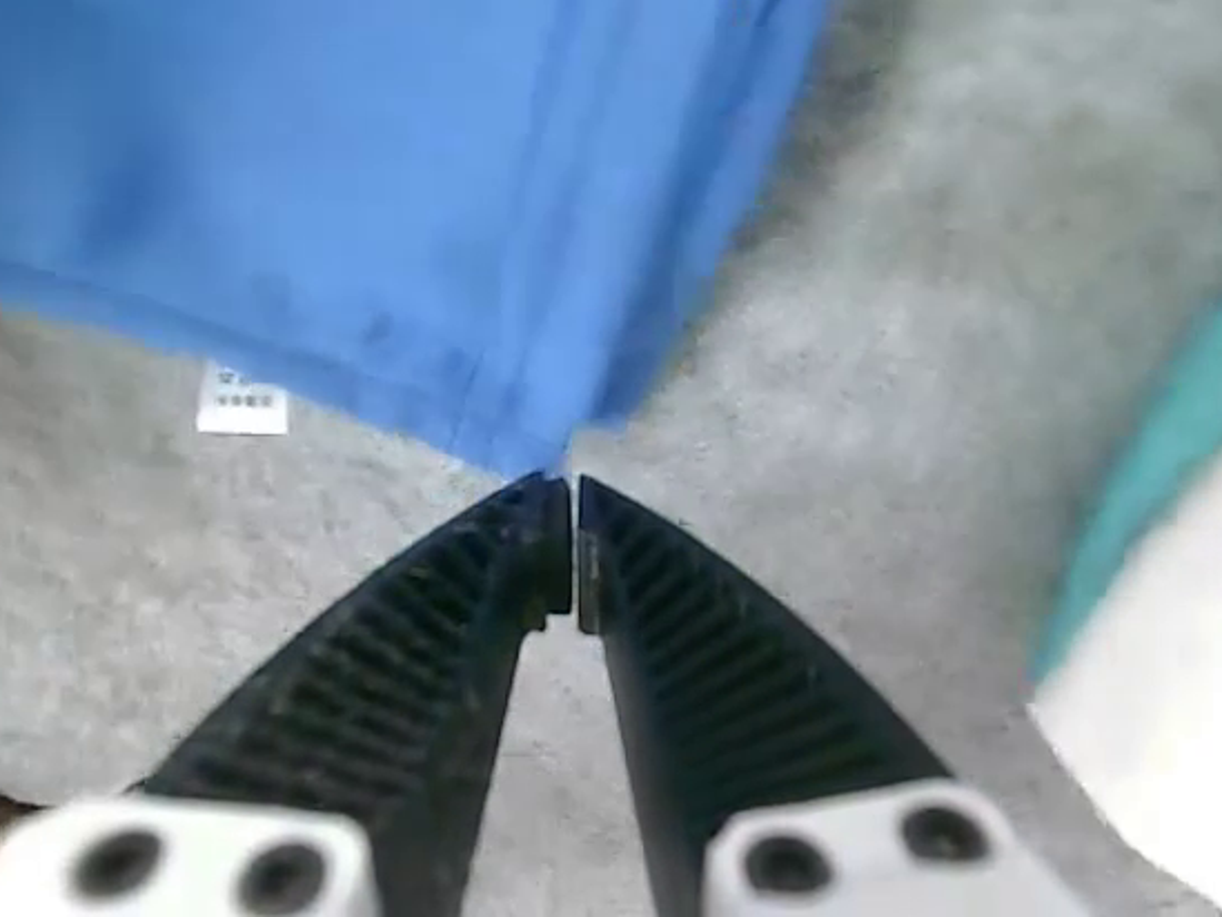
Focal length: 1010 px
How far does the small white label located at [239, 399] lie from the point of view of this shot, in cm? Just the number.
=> 19.5
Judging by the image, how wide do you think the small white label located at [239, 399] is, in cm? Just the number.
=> 1.8
